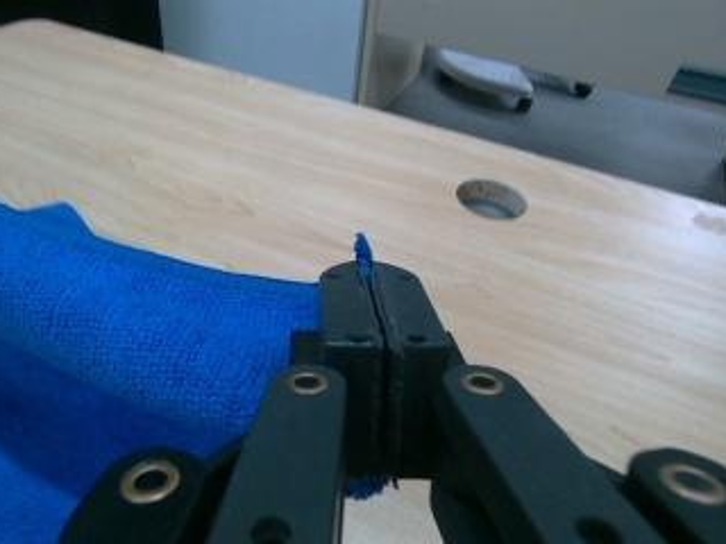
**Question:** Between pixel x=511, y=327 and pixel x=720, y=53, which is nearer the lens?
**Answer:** pixel x=511, y=327

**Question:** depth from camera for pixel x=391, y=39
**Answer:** 1.568 m

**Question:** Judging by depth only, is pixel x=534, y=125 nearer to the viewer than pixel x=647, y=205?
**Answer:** no

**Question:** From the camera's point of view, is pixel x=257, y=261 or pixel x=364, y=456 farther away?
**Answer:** pixel x=257, y=261

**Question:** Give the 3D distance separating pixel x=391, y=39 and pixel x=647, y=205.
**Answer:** 1.380 m

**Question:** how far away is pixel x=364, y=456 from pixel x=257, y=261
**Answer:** 0.217 m

